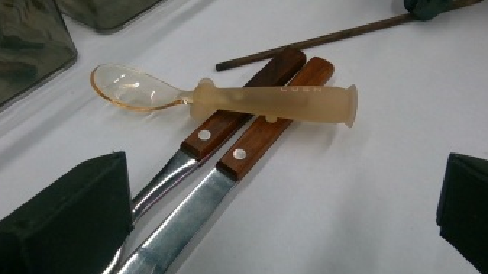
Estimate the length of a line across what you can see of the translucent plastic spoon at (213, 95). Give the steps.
Physical size ≈ 12.5 cm
Edge pixels: (93, 85), (356, 109)
Size in the image = √((356 − 93)² + (109 − 85)²) = 264 px
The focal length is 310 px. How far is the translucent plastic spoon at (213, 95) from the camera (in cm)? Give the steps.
Distance from the camera = focal length × physical size ÷ size in the image = 310 × 12.5 ÷ 264 = 14.7 cm
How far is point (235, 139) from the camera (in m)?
0.158
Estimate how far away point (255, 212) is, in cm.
13.7
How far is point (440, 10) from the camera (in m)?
0.236
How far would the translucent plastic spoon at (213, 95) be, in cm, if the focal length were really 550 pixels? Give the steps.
Distance from the camera = focal length × physical size ÷ size in the image = 550 × 12.5 ÷ 264 = 26.0 cm
